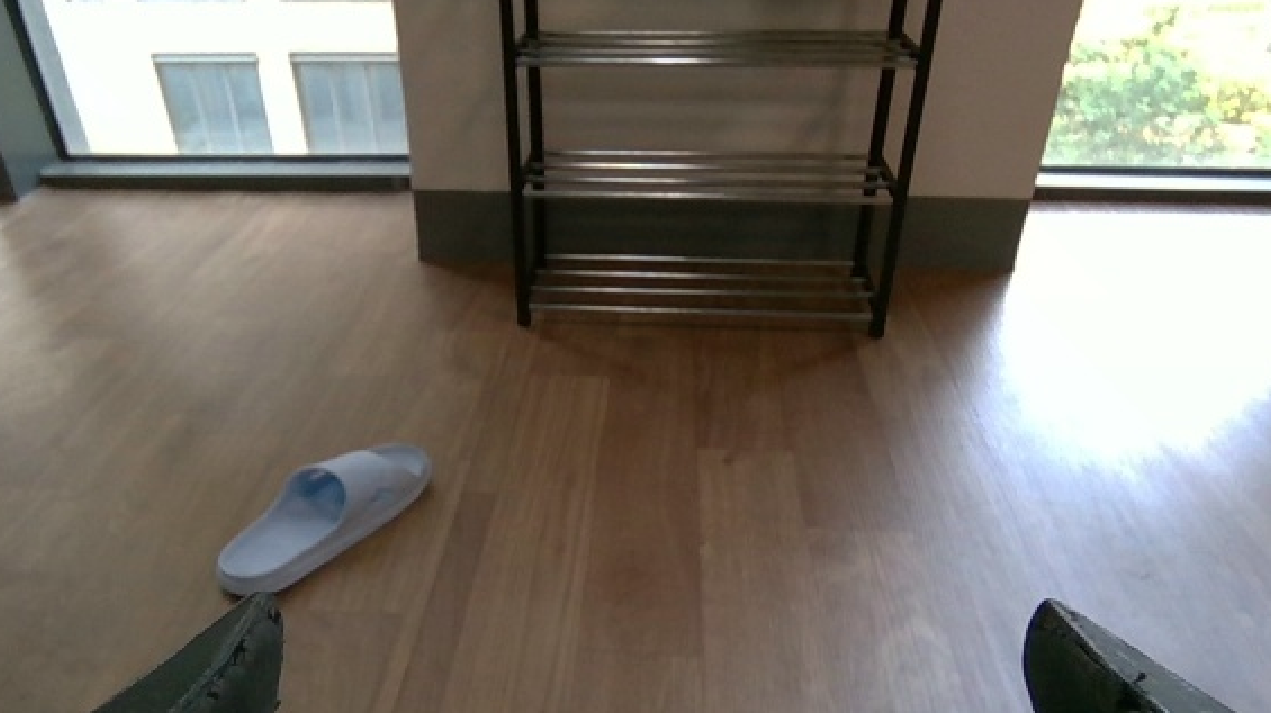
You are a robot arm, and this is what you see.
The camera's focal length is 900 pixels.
Which side edge, right or left, could the pale blue-white foam slide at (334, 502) reach with the shorter sideways trip? -> left
If I add a logo on one half, which half makes it overlap the pale blue-white foam slide, left or right? -> left
